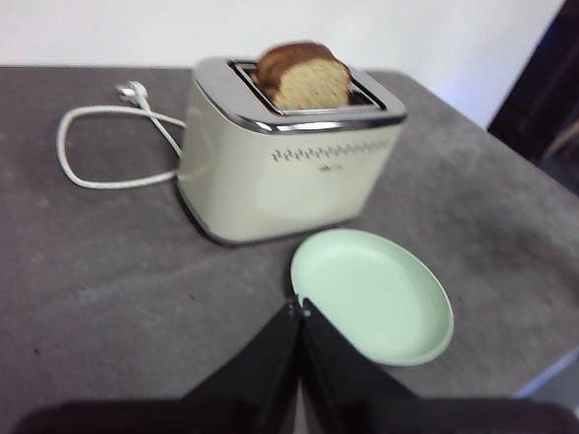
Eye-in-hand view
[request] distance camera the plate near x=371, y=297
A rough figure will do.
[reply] 536 millimetres
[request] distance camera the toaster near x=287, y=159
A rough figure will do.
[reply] 466 millimetres
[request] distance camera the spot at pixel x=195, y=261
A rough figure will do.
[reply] 514 millimetres
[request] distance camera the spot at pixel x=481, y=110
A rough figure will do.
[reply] 1616 millimetres
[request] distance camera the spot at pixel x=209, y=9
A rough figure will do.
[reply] 833 millimetres
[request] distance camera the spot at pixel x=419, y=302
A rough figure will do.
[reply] 553 millimetres
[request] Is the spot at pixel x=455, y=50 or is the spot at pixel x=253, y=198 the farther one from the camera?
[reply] The spot at pixel x=455, y=50
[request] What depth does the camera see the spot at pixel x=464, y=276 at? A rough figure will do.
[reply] 623 millimetres
